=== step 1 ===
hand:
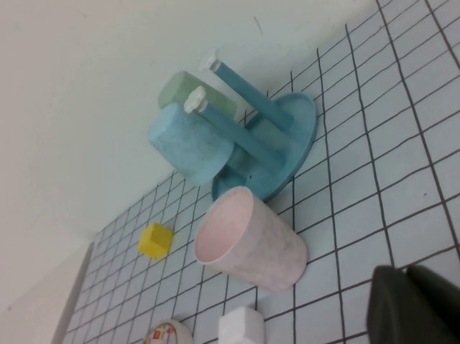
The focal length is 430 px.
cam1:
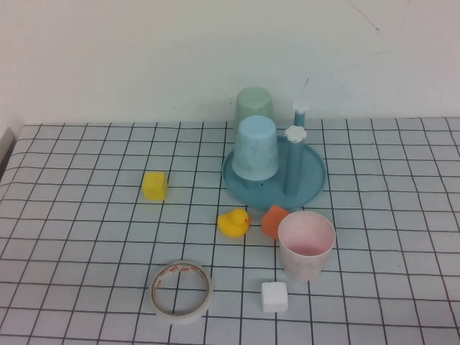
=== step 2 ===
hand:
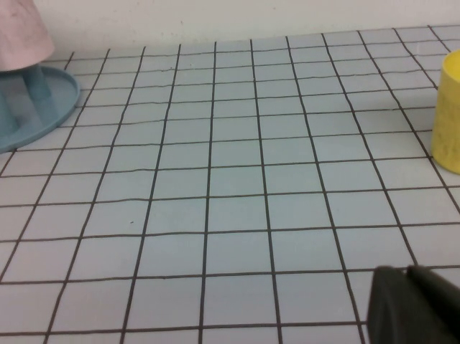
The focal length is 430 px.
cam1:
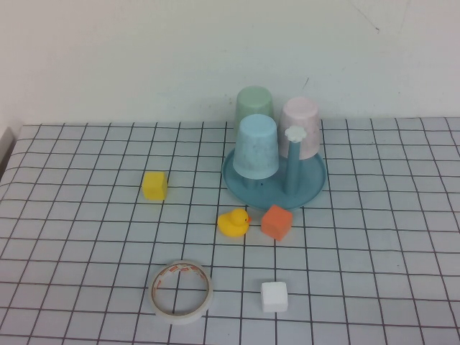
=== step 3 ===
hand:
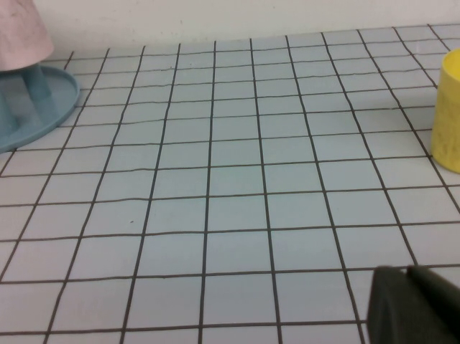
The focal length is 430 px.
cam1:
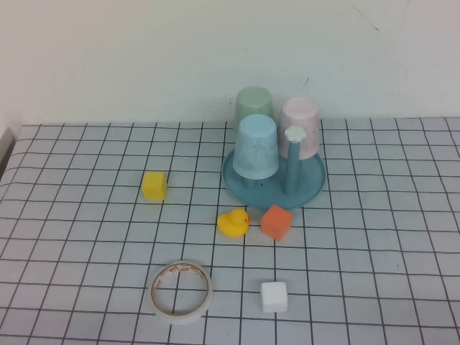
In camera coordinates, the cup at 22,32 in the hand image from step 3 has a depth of 43.6 centimetres.
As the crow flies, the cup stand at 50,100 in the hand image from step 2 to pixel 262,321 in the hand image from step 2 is 37.9 centimetres.
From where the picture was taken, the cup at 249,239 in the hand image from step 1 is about 37.0 centimetres away.
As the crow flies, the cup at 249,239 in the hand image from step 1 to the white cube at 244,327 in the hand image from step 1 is 8.1 centimetres.
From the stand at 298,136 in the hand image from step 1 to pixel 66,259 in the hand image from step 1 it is 75.6 centimetres.
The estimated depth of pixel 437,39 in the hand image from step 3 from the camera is 57.5 centimetres.
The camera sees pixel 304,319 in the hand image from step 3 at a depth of 28.2 centimetres.
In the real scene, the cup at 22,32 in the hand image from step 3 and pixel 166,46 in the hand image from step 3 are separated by 22.2 centimetres, point to point.
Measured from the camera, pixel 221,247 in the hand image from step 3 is 33.1 centimetres away.
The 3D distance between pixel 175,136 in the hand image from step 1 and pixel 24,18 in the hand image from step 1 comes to 34.4 centimetres.
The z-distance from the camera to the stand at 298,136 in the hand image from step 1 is 54.5 centimetres.
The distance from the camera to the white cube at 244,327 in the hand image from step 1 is 38.5 centimetres.
